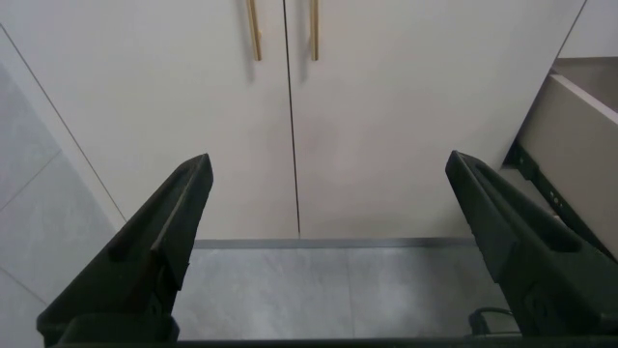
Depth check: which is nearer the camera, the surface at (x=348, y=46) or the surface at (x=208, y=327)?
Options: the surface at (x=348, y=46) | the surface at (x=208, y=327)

the surface at (x=348, y=46)

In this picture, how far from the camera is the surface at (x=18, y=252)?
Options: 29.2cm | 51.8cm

51.8cm

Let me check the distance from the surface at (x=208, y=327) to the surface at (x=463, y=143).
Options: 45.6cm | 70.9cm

70.9cm

